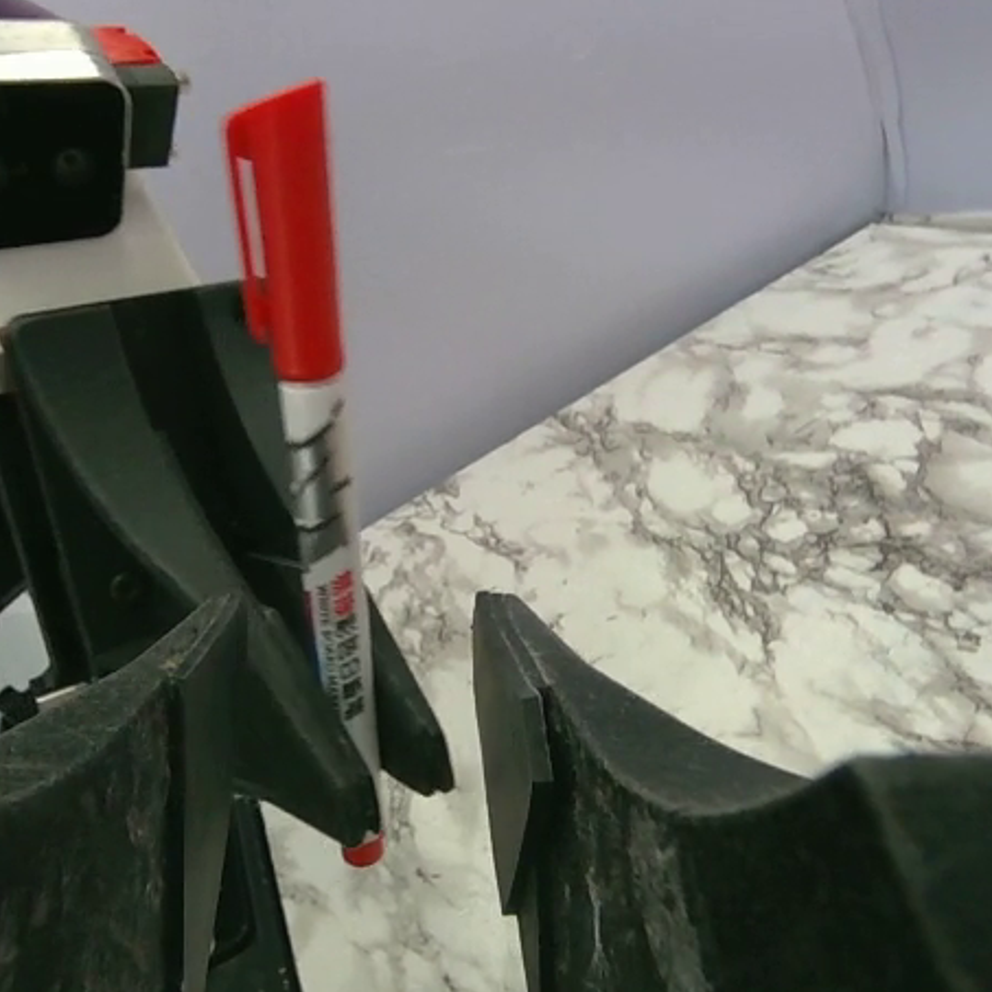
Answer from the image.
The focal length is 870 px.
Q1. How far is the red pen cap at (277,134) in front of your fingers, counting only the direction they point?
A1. 3.3 cm

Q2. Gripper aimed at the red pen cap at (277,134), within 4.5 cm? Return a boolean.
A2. false

